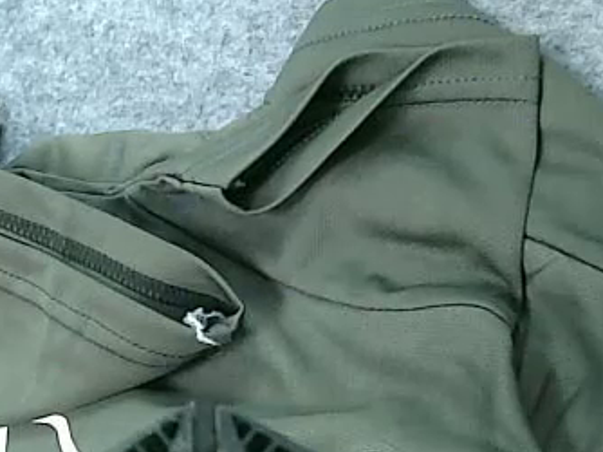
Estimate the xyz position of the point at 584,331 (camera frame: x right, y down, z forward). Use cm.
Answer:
(7.4, 2.8, 21.5)

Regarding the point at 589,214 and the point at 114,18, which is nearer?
the point at 589,214

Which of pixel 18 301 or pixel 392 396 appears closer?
pixel 392 396

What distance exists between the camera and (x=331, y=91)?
0.255m

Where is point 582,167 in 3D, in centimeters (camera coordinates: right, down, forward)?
(7.6, -1.6, 22.7)

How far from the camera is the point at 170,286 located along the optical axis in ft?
0.796

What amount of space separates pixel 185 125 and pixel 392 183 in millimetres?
85

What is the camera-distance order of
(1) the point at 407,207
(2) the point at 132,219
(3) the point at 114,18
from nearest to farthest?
(1) the point at 407,207 < (2) the point at 132,219 < (3) the point at 114,18

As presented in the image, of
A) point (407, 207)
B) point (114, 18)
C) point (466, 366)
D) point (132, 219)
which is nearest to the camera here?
point (466, 366)

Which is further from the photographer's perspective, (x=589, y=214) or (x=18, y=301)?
(x=18, y=301)

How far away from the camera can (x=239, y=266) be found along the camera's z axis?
0.259 m

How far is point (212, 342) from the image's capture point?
9.26 inches

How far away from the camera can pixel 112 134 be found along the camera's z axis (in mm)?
291

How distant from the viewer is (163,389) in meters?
0.253

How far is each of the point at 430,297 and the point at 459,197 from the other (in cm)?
2.9

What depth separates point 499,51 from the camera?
0.770 ft

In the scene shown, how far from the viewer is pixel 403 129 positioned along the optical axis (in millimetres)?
246

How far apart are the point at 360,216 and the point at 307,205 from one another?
17 millimetres

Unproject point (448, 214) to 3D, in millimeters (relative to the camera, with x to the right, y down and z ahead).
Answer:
(41, -3, 233)

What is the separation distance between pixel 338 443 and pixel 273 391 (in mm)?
37

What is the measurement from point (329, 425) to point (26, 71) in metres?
0.194

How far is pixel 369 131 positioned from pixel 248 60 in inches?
2.37

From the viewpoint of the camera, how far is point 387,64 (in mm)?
247
